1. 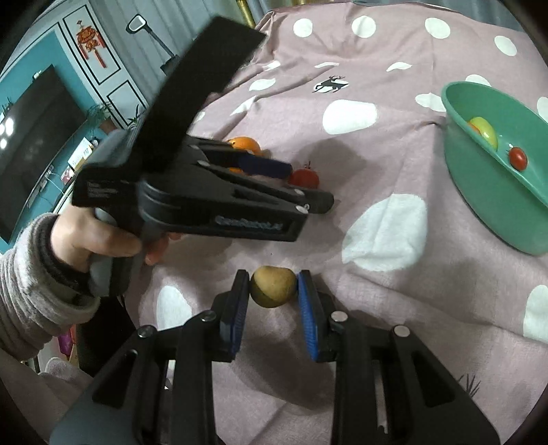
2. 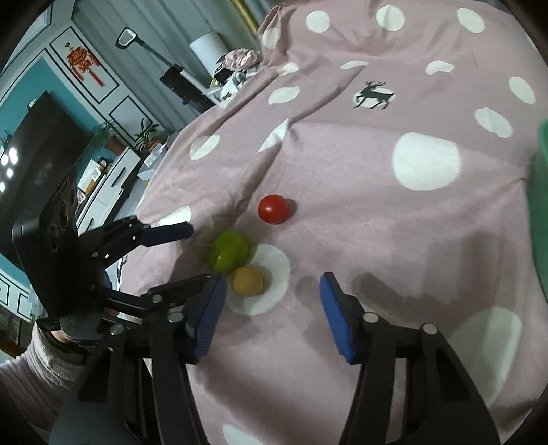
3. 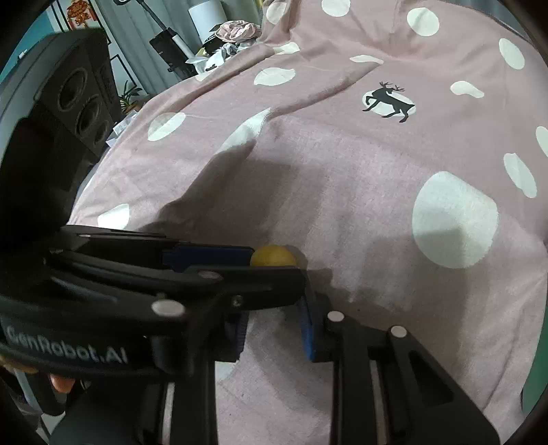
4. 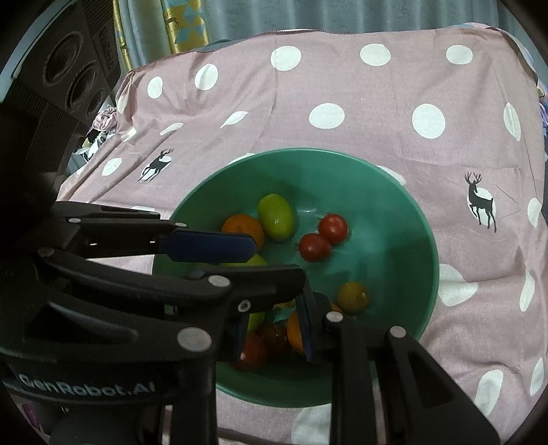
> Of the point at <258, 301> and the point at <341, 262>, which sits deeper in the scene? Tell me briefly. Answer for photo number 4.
I'd go with the point at <341, 262>.
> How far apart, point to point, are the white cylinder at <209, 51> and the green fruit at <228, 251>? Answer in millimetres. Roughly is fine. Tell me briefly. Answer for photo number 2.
Best guess: 1140 mm.
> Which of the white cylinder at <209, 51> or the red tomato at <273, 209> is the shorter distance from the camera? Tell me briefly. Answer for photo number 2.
Pretty sure it's the red tomato.
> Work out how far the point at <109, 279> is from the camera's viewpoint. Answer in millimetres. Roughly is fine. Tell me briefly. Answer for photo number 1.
Around 113 mm.
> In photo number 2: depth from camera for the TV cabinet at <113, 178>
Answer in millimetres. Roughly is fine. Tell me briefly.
The depth is 1494 mm.
